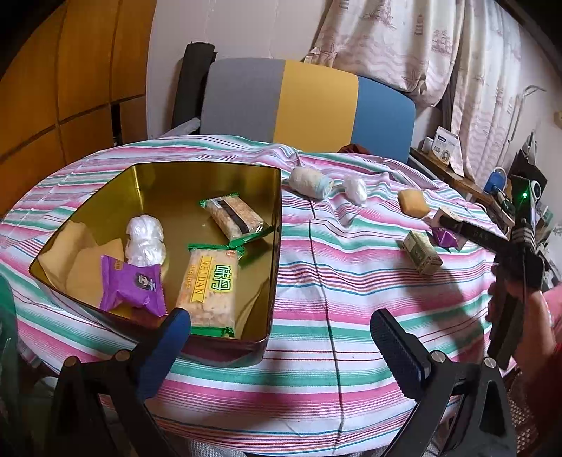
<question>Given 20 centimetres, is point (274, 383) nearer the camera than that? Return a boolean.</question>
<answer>true</answer>
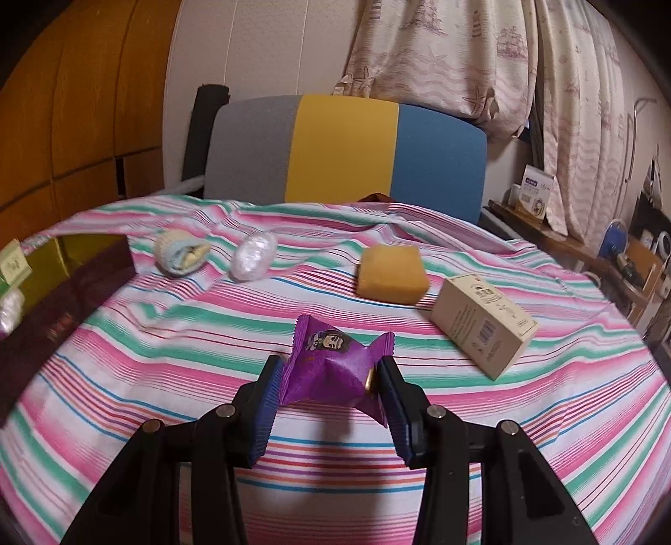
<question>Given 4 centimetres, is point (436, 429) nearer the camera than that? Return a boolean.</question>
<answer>false</answer>
